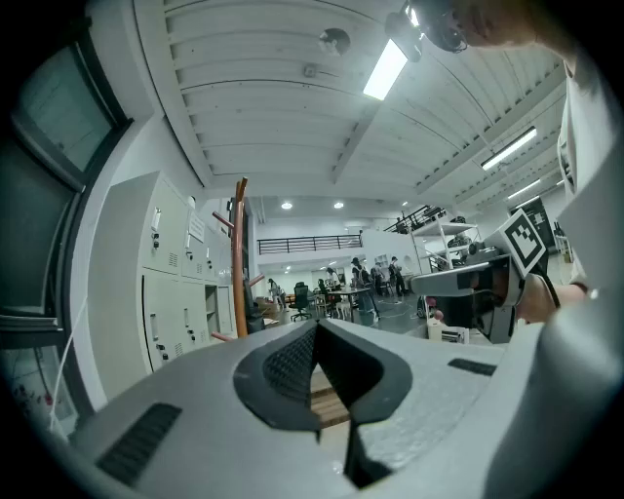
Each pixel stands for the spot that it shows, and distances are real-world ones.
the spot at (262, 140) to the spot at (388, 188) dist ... 2.30 m
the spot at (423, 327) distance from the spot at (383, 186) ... 2.69 m
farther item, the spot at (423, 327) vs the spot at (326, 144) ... The spot at (423, 327)
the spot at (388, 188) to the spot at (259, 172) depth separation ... 0.59 m
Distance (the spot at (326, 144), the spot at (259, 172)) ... 1.01 m
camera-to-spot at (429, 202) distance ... 2.91 m
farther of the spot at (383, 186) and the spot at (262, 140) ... The spot at (383, 186)
